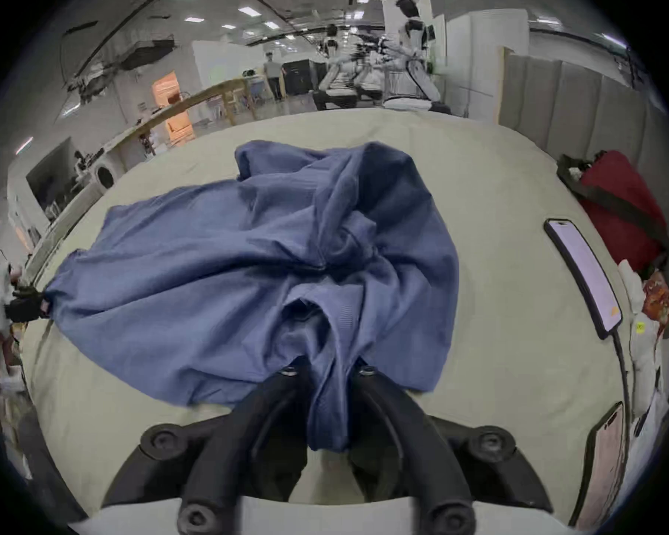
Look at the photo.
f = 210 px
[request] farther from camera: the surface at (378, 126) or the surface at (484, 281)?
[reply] The surface at (378, 126)
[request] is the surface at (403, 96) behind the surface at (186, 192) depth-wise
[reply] Yes
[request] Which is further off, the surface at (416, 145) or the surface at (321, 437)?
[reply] The surface at (416, 145)
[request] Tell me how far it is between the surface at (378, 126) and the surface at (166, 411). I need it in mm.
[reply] 589 mm
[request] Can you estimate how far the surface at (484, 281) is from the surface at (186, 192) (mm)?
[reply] 371 mm
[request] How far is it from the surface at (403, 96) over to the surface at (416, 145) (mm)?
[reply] 2197 mm
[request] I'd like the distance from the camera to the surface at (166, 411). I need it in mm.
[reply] 93 mm
